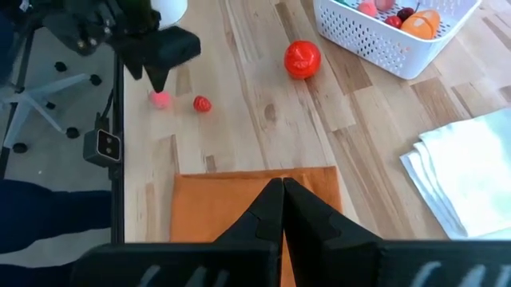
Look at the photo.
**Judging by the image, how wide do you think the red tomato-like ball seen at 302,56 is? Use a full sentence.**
A gripper closing on the red tomato-like ball seen at 302,56 needs an opening of about 0.052 m.

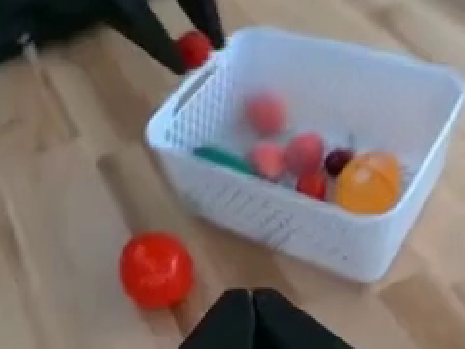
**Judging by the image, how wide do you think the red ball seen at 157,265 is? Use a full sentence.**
A gripper closing on the red ball seen at 157,265 needs an opening of about 0.050 m.

